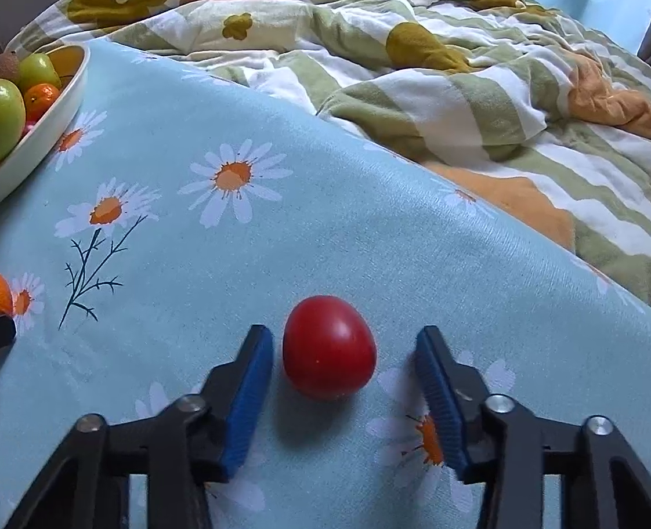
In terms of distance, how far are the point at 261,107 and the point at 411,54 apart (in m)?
0.391

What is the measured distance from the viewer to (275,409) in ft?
0.388

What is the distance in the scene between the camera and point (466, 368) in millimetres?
92

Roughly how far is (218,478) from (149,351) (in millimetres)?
80

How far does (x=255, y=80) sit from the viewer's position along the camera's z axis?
46.1 centimetres

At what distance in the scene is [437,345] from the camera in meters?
0.105

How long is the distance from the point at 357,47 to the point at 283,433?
0.573 m

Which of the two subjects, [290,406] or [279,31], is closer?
[290,406]

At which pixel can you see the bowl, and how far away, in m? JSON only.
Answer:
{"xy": [68, 98], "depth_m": 0.180}

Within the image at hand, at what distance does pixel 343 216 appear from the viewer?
0.153 meters

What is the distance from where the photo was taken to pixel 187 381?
124 mm

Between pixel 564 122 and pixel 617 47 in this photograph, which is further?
pixel 617 47

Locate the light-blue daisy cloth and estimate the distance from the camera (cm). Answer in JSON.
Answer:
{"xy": [282, 227], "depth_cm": 15.3}

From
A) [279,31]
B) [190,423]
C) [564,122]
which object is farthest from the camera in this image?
[279,31]

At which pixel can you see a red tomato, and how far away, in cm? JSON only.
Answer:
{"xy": [329, 345], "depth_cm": 10.4}

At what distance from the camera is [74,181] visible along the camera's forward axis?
0.179 m

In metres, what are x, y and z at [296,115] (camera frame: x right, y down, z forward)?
(-0.017, -0.085, 0.192)

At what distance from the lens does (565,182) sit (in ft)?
1.220

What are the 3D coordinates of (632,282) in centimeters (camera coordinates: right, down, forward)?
(30.1, 2.3, 25.5)

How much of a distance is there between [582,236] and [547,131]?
232 millimetres
